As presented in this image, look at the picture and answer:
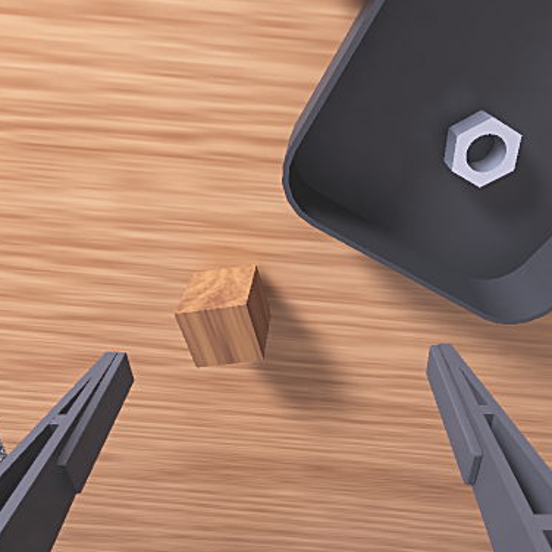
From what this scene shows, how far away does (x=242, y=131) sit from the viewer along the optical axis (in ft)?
0.604

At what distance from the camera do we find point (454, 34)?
151 mm

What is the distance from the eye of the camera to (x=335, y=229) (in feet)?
0.558

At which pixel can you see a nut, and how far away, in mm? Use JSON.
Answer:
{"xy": [495, 159], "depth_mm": 169}

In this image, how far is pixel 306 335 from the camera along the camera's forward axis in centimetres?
24.7

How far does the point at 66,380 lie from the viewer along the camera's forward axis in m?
0.286

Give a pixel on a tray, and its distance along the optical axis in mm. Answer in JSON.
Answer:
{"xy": [536, 40], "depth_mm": 149}

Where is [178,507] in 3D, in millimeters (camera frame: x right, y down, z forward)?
(-76, 183, 358)

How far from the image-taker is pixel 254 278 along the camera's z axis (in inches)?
8.48

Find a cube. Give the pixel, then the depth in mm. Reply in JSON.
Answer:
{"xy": [225, 316], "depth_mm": 199}

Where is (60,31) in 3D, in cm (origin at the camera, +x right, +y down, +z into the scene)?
(-8.7, -9.9, 16.9)

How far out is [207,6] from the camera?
158 millimetres

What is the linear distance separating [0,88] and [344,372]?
22.7 cm

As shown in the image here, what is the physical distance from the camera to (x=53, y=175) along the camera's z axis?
0.206 metres
